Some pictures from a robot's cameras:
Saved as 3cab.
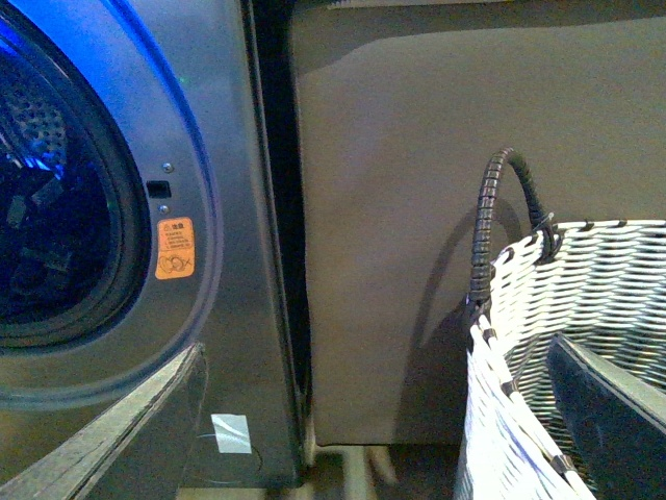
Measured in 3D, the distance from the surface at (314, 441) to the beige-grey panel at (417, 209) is 361 millimetres.
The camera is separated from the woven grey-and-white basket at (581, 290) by 393 millimetres.
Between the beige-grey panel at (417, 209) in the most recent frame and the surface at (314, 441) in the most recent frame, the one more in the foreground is the beige-grey panel at (417, 209) in the most recent frame.
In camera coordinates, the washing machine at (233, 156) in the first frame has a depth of 325 millimetres.
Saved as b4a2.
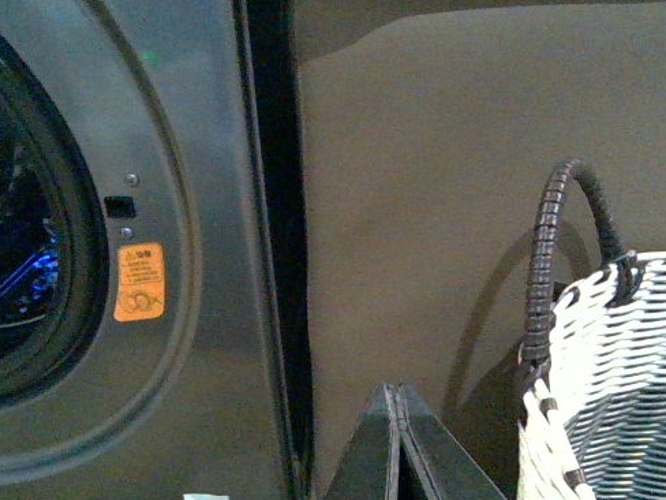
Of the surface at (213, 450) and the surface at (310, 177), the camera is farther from the surface at (213, 450).
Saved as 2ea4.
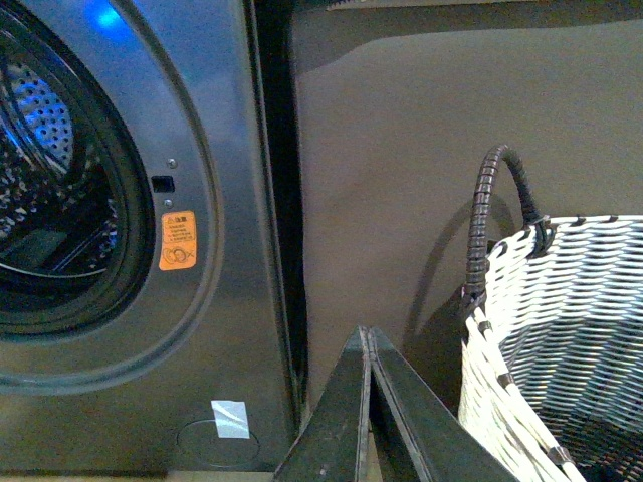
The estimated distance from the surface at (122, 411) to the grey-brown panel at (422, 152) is 307 millimetres.
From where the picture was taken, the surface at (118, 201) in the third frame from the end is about 352 millimetres away.
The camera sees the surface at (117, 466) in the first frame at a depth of 70 millimetres.
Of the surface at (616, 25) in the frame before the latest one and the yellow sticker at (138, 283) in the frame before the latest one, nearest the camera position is the surface at (616, 25) in the frame before the latest one.
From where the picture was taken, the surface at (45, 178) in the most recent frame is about 800 millimetres away.
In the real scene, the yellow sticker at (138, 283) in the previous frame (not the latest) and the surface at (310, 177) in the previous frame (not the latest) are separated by 141 millimetres, point to point.
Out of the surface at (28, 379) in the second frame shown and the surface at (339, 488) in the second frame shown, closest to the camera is the surface at (339, 488) in the second frame shown.
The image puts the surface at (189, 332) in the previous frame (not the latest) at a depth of 393 millimetres.
